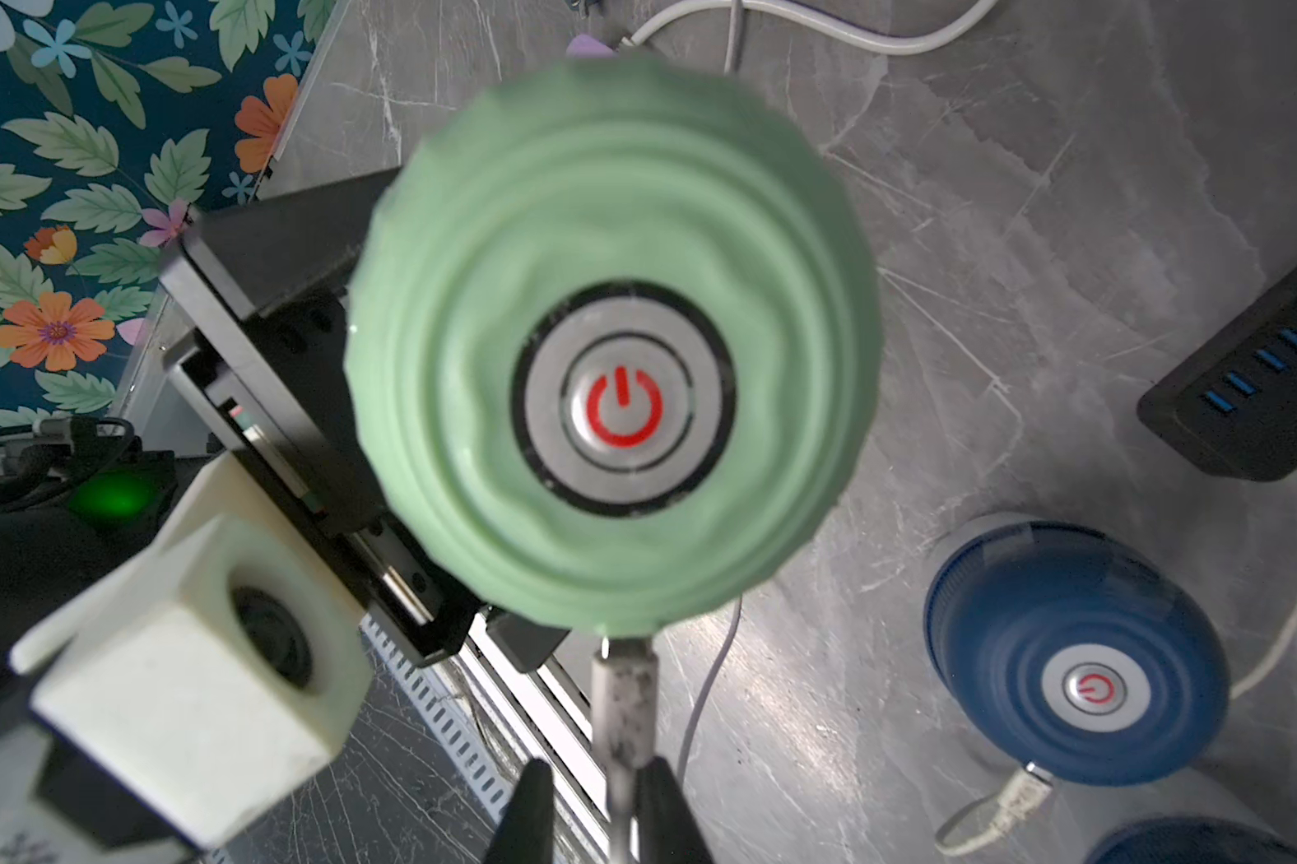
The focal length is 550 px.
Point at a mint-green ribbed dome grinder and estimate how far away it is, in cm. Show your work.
Location: (615, 350)
Edge pixels: (362, 444), (865, 244)
Apparent size = √((865 − 362)² + (444 − 244)²) = 541 px
Actual size ≈ 6.6 cm
Distance from the camera = focal length × actual size / apparent size = 550 × 6.6 / 541 = 6.7 cm
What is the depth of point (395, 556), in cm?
15.3
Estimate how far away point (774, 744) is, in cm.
35.3
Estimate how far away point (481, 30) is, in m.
0.404
